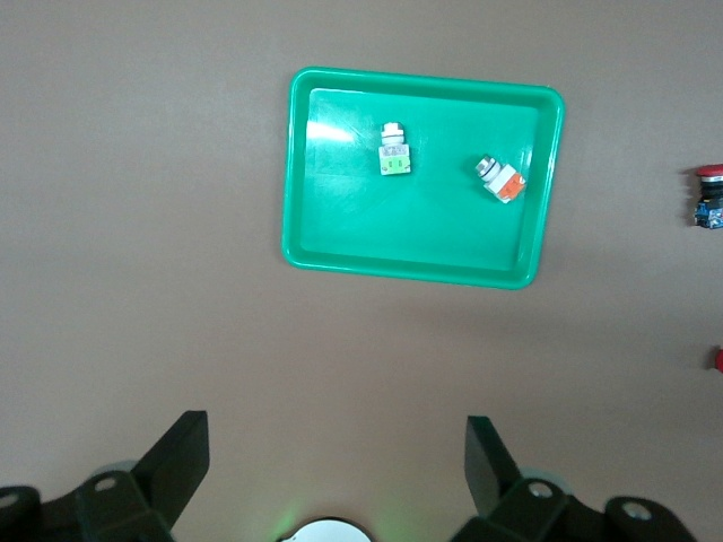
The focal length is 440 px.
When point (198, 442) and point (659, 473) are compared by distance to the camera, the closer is point (198, 442).
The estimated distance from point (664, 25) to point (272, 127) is 495 mm.
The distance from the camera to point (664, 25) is 523 mm.
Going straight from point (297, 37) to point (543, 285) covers 458 mm.
